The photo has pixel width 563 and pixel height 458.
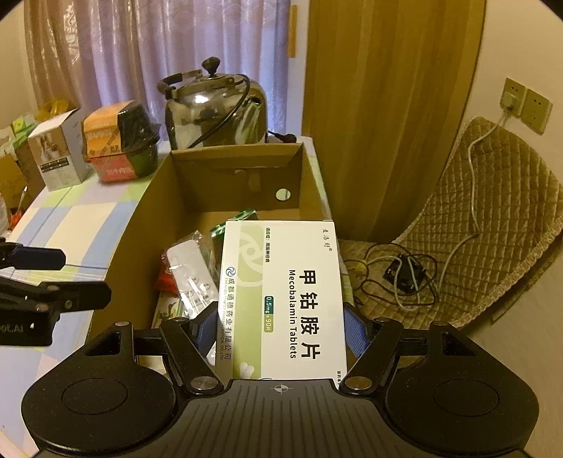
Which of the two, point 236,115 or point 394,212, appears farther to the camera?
point 394,212

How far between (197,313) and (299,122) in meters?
0.609

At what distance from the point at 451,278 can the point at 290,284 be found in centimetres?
65.7

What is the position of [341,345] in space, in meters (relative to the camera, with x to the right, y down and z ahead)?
(0.029, 0.049, 0.120)

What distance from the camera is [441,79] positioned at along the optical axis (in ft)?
1.742

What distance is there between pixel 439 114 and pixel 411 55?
8.05 inches

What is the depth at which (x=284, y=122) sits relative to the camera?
1437mm

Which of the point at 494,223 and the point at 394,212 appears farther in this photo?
the point at 394,212

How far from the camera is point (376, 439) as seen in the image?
0.039 metres

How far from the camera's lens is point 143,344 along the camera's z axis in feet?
0.263

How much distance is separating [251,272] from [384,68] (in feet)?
2.204

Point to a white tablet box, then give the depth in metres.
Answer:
(282, 296), 0.132 metres

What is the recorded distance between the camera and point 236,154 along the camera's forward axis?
0.382 meters

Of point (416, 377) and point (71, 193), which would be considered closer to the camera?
point (416, 377)

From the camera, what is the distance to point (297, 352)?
11.9cm

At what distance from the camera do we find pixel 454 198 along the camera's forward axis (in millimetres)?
615

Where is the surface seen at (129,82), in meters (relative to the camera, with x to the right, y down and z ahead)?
(-0.877, -0.936, 1.127)

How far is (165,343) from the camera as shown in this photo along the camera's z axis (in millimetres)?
78
